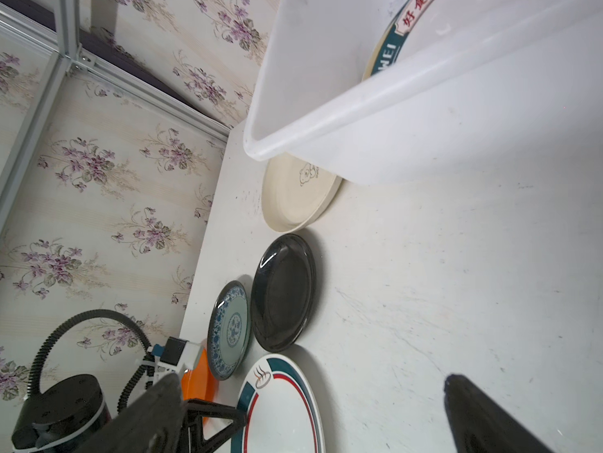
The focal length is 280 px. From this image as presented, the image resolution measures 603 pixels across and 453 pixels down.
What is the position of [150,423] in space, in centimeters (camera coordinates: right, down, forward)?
(-4.6, 5.6, 8.5)

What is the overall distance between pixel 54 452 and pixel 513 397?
41.2cm

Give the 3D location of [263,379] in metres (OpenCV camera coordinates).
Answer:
(-0.050, 0.193, 0.369)

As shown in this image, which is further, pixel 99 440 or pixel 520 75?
pixel 520 75

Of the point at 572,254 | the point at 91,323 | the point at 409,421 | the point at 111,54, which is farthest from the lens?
the point at 111,54

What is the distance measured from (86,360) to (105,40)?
2.352ft

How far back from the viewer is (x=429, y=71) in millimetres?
113

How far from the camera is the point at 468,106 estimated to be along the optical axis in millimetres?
140

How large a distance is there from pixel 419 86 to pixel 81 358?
83.2 cm

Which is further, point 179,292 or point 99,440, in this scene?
point 179,292

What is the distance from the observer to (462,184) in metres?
0.23

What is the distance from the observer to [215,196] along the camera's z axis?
30.62 inches

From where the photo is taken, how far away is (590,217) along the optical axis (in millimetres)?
166

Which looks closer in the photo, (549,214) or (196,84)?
(549,214)

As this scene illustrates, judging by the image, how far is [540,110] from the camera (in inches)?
5.37

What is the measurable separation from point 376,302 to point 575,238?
157 mm

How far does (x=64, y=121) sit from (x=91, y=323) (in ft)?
1.45

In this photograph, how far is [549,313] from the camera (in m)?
0.17

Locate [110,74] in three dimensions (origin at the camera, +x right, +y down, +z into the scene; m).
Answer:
(-0.463, -0.345, 0.688)

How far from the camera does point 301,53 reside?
0.966 feet

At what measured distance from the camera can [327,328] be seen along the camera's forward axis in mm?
315

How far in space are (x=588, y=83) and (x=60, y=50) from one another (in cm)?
87.1

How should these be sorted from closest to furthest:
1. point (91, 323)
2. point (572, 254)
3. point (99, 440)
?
point (99, 440) → point (572, 254) → point (91, 323)
